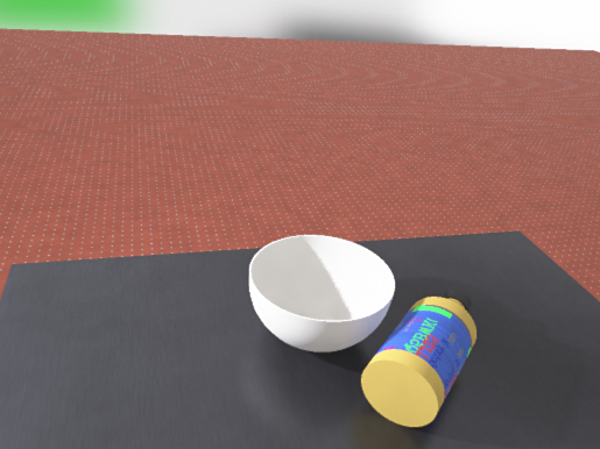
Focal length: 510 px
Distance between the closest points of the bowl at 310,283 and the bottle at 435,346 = 13 mm
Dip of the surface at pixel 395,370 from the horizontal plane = 90 deg
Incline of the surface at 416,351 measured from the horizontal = 1 deg
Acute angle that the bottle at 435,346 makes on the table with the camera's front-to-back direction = 29 deg
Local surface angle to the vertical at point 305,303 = 53 deg
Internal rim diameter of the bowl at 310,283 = 127 mm
